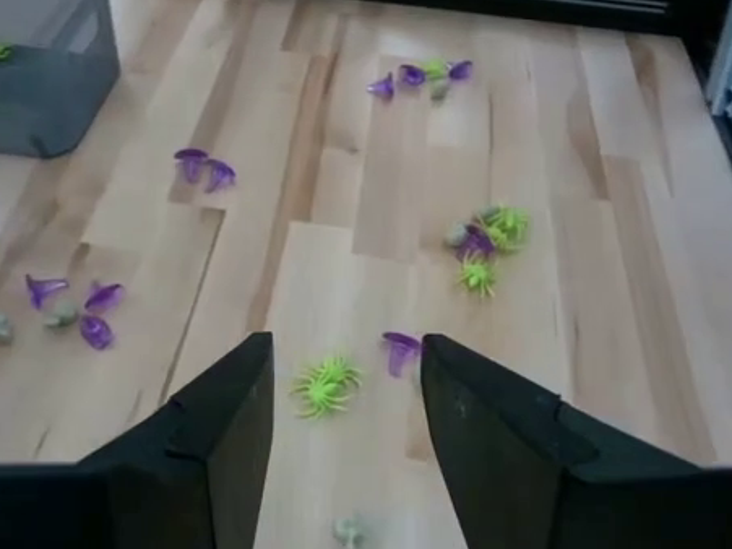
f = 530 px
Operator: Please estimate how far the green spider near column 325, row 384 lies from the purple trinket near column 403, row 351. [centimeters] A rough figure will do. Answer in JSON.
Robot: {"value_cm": 5}
